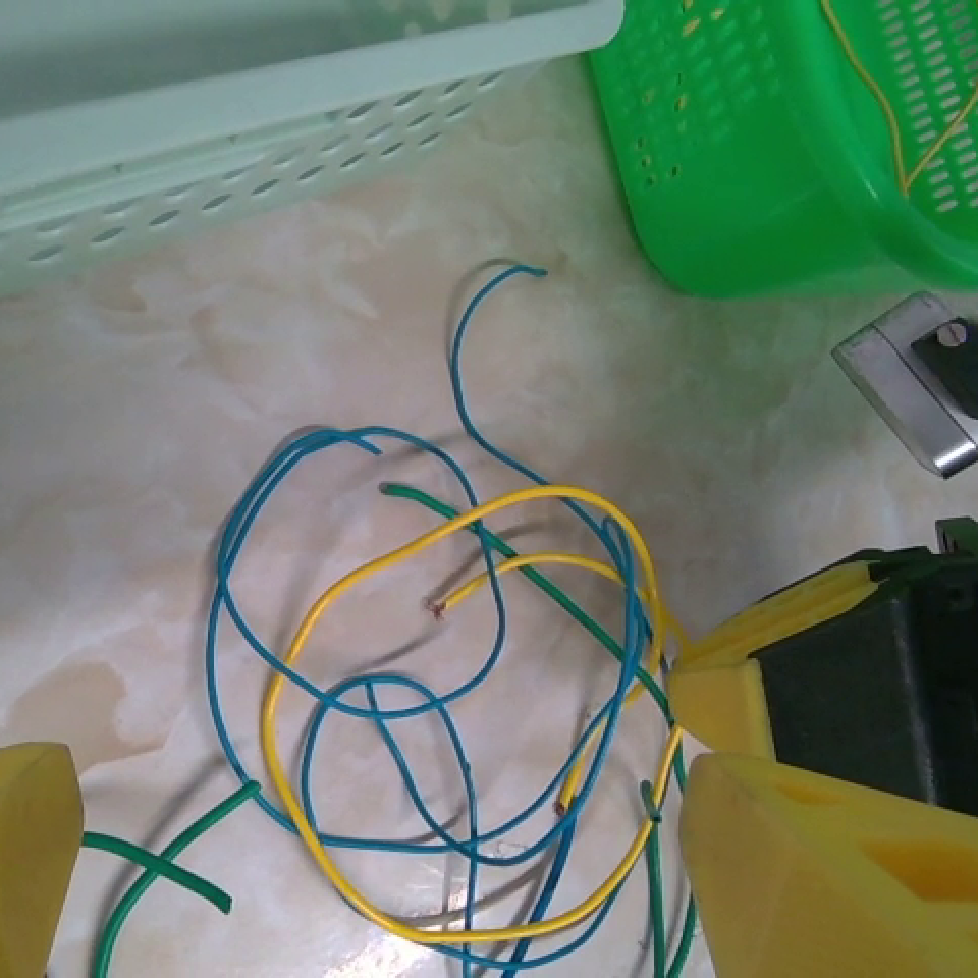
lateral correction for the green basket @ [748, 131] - right
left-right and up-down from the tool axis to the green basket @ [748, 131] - 10.9 centimetres to the right, 6.6 centimetres up
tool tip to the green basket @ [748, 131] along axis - 19.3 centimetres
